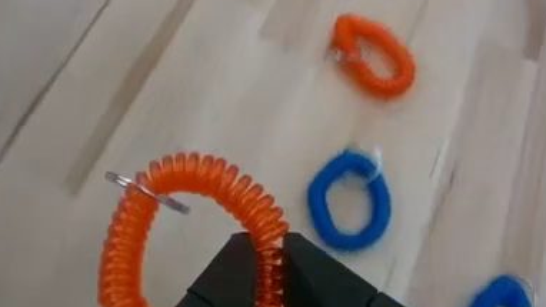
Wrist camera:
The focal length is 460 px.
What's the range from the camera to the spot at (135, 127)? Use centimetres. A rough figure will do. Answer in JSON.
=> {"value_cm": 24}
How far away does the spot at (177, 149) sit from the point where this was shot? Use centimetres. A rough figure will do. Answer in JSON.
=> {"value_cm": 24}
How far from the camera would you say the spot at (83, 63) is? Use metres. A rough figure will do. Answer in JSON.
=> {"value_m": 0.25}
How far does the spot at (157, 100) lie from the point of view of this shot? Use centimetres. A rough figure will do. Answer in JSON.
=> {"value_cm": 25}
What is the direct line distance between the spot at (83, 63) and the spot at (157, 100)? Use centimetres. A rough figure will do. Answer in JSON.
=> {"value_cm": 5}
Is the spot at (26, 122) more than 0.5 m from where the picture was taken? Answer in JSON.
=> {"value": false}
